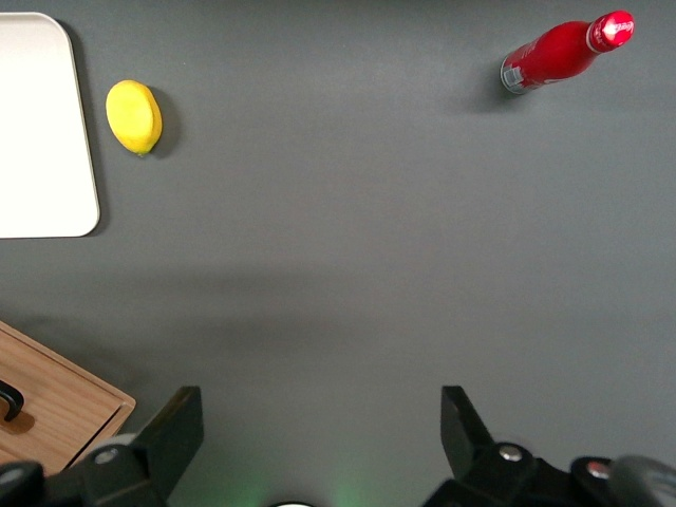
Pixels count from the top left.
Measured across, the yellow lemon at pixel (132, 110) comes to 0.060 m.
